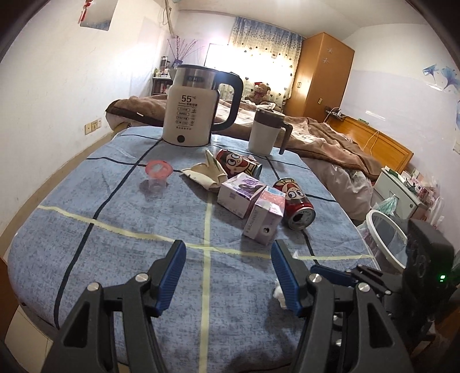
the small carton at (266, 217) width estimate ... 37 millimeters
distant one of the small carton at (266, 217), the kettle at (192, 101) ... the kettle
